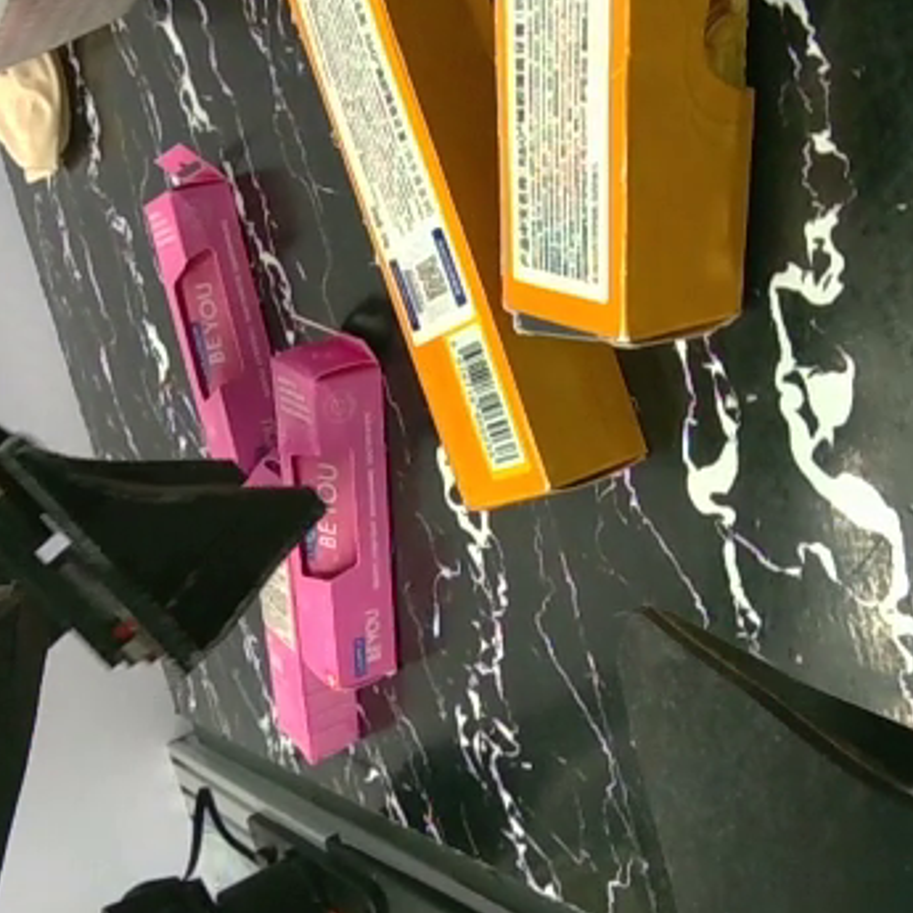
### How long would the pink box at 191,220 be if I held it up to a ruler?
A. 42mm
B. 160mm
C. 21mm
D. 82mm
B

